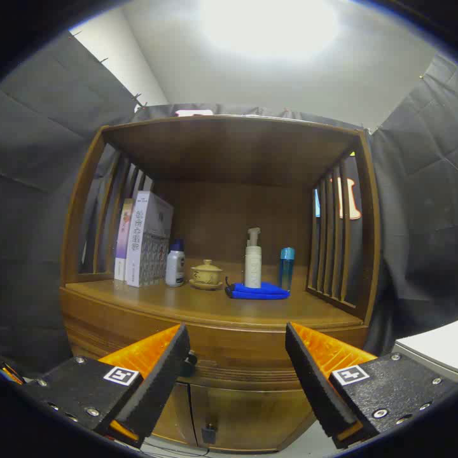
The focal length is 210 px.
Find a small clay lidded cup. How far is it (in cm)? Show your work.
Location: (207, 273)
Edge pixels: (191, 273), (222, 276)
Apparent size = √((222 − 191)² + (276 − 273)²) = 31 px
True size ≈ 8.2 cm
Depth = focal length × true size ÷ apparent size = 210 × 8.2 ÷ 31 = 55.5 cm
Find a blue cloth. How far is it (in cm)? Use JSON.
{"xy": [259, 291], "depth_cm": 45.8}
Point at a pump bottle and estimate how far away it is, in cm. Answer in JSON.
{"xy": [253, 261], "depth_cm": 54.9}
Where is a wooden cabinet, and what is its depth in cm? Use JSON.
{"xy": [218, 356], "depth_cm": 25.8}
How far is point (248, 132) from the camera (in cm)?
36.2
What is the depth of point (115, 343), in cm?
26.6
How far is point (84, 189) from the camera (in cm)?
31.7
